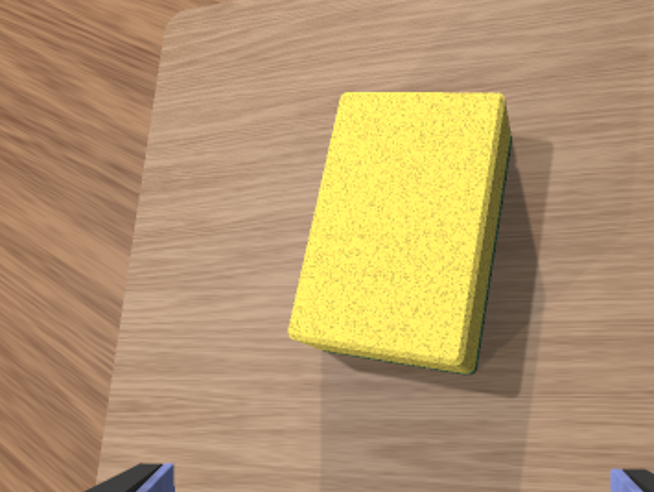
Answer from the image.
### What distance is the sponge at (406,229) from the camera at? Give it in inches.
9.1 in

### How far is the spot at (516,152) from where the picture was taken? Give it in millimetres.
264 mm

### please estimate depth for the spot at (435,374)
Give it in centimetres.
24.6 cm

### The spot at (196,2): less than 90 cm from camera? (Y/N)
Y

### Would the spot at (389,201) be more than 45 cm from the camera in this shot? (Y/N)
N

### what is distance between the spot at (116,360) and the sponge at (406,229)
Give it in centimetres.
17.3 cm

